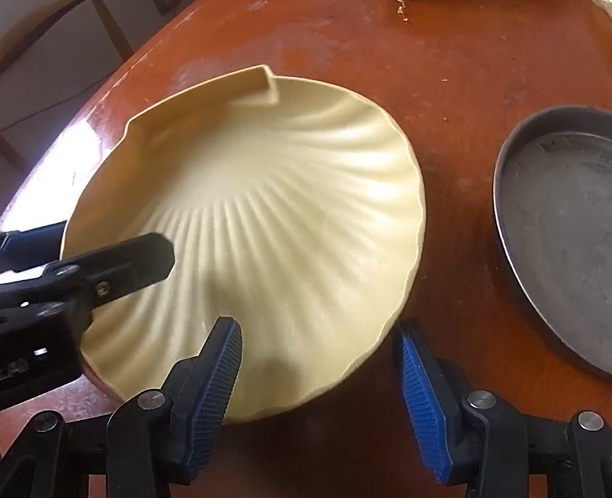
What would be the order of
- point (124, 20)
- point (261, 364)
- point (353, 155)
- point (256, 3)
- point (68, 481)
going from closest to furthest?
point (68, 481)
point (261, 364)
point (353, 155)
point (256, 3)
point (124, 20)

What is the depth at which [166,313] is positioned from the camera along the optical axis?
0.145 metres

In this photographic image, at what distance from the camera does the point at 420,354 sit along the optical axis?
0.316 ft

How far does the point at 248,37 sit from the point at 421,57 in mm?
130

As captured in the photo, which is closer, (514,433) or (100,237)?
(514,433)

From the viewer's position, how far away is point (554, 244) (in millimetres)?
141

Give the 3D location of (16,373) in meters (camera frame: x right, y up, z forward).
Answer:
(-0.067, -0.030, 0.066)

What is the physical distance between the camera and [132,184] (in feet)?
0.544

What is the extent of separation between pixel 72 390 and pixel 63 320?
114 millimetres

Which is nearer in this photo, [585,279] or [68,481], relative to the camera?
[68,481]

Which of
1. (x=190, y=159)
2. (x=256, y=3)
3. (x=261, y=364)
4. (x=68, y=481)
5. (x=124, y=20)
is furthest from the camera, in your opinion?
(x=124, y=20)

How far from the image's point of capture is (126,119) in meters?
0.235

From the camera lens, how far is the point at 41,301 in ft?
0.284

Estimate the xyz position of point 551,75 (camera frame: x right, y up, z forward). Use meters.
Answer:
(0.156, 0.110, 0.186)

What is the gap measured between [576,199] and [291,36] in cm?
21.3

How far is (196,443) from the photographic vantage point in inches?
2.82

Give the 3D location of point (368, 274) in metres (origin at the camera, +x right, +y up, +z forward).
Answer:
(0.021, -0.009, 0.127)

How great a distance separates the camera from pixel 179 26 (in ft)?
0.935

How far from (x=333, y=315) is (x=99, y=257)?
81 millimetres

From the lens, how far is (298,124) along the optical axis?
0.162 m

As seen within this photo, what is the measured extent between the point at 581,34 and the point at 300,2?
9.15 inches

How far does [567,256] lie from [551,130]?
0.066 m

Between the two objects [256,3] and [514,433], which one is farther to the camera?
[256,3]
